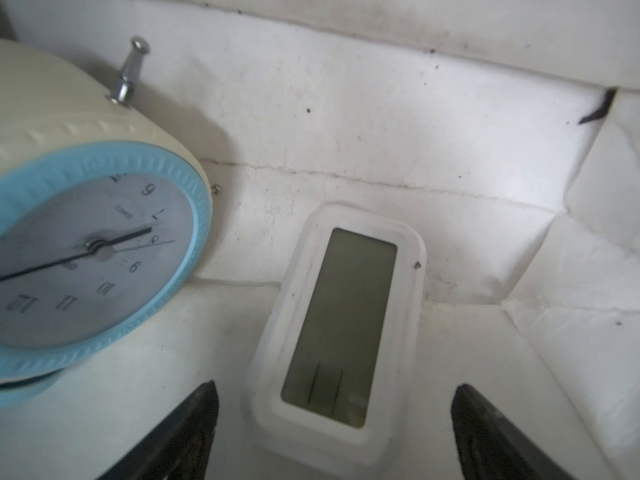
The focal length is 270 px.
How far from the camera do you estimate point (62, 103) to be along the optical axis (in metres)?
0.067

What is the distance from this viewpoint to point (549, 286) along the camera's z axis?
0.407 ft

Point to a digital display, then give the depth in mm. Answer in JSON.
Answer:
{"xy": [340, 324], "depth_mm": 98}

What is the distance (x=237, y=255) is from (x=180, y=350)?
45 mm

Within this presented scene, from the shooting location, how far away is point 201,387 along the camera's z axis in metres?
0.091

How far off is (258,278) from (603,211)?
159mm

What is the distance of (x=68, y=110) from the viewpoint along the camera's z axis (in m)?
0.066

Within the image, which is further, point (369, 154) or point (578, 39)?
point (369, 154)

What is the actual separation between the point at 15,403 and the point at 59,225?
0.065 meters

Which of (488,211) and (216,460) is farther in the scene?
(488,211)

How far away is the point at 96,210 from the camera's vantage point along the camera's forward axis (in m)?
0.081

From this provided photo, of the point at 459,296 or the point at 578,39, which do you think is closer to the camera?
the point at 578,39

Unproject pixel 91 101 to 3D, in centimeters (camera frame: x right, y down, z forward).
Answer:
(-5.9, -3.4, 7.3)

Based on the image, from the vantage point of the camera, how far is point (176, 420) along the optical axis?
77 mm

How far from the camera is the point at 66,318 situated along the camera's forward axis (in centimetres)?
8.8

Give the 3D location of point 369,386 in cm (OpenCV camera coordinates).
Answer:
(1.7, 4.6, 9.0)

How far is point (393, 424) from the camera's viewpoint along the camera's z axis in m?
0.087
